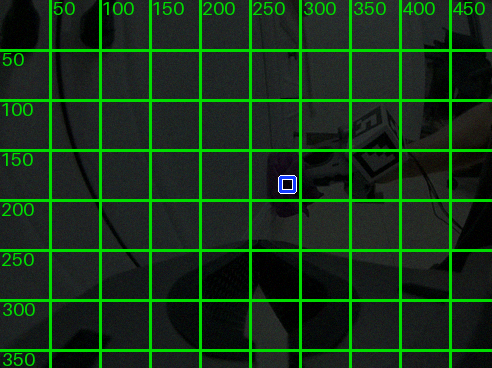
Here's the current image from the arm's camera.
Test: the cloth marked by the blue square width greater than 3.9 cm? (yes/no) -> Yes
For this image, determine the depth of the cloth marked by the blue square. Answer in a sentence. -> Measured from the camera, the cloth marked by the blue square is 27.1 cm away.
